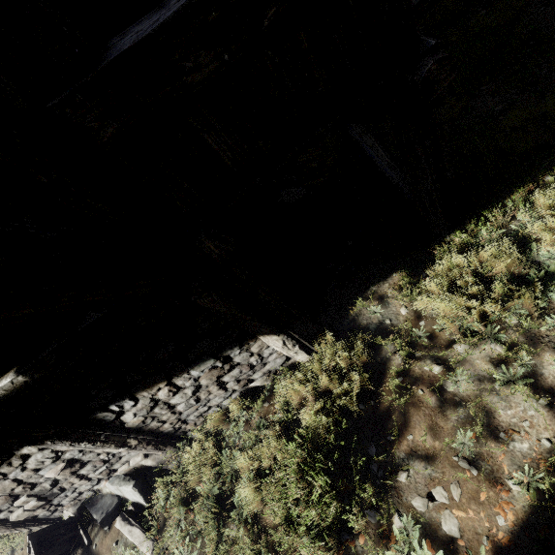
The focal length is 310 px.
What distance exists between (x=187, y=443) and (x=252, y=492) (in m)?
1.51

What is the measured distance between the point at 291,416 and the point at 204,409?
1.22m

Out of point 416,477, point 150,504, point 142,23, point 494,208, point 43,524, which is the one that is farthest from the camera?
point 43,524

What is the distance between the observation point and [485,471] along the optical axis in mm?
2467

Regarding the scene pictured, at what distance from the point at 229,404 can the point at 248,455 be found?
81cm

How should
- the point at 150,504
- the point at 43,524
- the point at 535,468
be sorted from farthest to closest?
the point at 43,524 → the point at 150,504 → the point at 535,468

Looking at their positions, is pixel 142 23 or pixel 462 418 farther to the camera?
pixel 462 418

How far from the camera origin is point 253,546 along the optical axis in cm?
318

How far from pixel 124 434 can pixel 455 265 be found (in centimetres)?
432

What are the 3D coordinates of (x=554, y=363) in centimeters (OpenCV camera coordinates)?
(231, 72, 255)

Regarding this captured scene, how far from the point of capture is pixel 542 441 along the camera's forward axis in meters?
2.34

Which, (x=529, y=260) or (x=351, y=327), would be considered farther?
(x=351, y=327)

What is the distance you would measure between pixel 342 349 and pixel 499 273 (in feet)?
6.04

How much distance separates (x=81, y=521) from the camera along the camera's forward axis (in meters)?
4.67

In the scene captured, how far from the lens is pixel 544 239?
2.93m

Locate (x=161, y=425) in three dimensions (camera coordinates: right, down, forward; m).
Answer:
(-1.49, 1.90, 4.07)

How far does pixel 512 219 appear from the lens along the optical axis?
344 centimetres

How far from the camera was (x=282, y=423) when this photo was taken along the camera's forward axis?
3.69 m

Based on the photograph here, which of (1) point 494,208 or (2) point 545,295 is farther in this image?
(1) point 494,208

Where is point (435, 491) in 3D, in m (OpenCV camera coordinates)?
(1.30, 1.77, 2.58)

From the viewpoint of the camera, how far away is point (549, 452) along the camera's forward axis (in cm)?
230

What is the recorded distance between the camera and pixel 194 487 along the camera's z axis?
3.95 meters

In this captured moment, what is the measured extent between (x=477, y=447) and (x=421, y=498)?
2.08 ft
